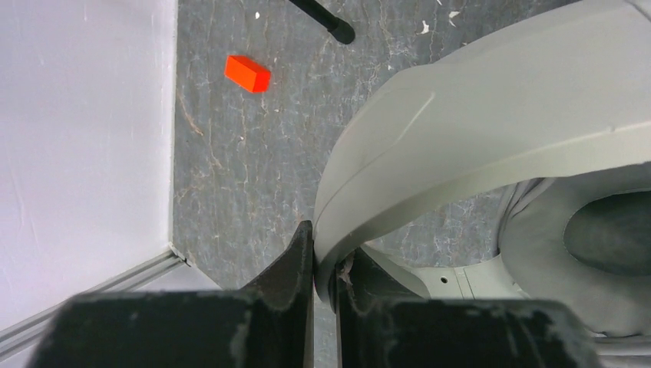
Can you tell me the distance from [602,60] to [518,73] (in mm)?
14

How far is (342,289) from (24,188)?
21.54 inches

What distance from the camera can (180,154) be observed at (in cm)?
55.6

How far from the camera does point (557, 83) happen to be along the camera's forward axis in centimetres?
6.4

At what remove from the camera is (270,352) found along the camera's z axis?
4.1 cm

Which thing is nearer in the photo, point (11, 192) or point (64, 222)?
point (11, 192)

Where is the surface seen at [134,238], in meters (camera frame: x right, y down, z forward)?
(-0.371, 0.102, 0.623)

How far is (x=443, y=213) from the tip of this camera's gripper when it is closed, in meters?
0.218

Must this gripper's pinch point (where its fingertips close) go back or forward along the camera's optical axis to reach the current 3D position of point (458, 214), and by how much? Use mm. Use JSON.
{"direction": "forward", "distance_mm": 176}

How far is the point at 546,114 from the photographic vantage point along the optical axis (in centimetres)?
6.1

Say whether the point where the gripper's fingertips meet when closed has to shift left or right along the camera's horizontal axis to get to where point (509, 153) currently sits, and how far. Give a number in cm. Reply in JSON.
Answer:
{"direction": "right", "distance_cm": 3.5}

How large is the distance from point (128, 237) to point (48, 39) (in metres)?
0.351

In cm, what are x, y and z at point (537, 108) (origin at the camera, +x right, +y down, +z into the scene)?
(3.9, -1.5, 6.3)

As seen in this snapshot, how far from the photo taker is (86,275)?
0.576 meters

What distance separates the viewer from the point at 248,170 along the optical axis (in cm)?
47.4

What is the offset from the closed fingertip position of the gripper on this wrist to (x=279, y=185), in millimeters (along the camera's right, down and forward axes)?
(-68, -18, 300)

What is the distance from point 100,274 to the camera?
1.959 feet

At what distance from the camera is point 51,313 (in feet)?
1.785

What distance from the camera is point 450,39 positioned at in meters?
0.283

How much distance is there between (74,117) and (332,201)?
1.650ft

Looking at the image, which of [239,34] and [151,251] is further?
[151,251]

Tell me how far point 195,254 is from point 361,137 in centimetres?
61.3

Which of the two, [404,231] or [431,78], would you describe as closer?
[431,78]

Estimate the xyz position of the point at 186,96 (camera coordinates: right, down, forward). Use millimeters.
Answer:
(-218, -135, 501)

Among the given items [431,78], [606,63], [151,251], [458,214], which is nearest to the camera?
[606,63]

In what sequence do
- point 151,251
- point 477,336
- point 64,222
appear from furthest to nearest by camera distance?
point 151,251 → point 64,222 → point 477,336
